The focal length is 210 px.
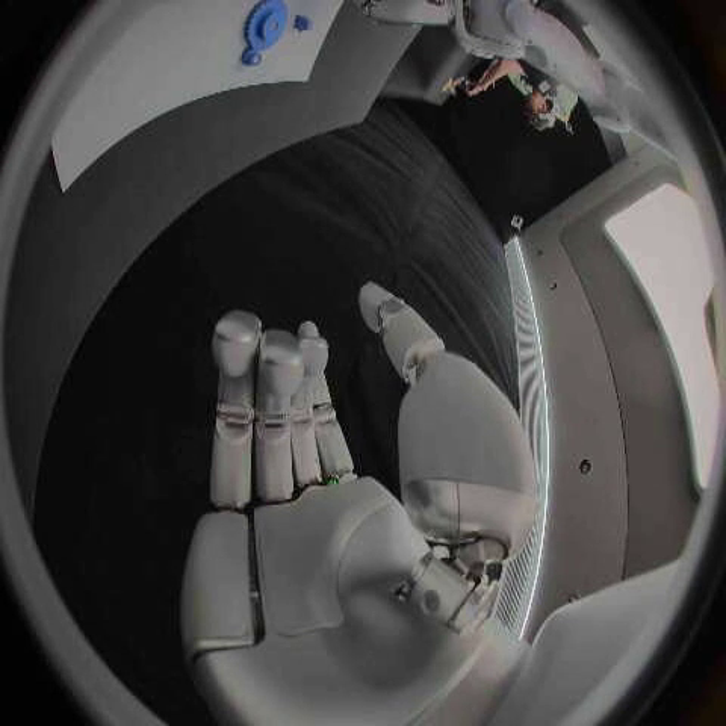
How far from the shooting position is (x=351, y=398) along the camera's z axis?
58.2 centimetres

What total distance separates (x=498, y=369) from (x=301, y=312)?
123.0 centimetres

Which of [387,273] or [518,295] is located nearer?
[387,273]

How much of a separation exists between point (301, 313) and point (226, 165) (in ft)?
1.23

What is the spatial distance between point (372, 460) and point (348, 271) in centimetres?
52.1

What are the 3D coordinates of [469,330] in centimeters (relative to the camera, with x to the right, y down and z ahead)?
(64.3, -14.6, 106.1)

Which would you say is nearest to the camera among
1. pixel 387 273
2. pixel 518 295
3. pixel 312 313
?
pixel 312 313

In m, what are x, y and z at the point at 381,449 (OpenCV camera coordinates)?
(0.073, 0.209, 0.584)

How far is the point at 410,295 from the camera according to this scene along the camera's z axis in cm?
85.7

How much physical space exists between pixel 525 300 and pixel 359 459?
2.34 m

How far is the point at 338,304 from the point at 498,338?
4.146ft

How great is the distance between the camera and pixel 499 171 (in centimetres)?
193.2

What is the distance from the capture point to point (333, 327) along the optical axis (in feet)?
2.03

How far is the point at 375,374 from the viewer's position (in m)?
0.65

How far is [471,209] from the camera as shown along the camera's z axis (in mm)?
1902

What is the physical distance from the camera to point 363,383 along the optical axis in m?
0.62

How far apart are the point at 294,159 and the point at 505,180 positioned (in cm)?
297.8

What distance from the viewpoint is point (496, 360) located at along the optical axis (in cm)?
116.1

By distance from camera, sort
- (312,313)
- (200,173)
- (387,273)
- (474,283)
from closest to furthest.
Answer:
(200,173)
(312,313)
(387,273)
(474,283)

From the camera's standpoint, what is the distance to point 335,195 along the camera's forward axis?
80.1 cm

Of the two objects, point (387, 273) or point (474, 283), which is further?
point (474, 283)

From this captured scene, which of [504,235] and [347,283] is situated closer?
[347,283]

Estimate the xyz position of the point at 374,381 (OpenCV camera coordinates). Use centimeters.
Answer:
(5.4, 4.9, 63.7)
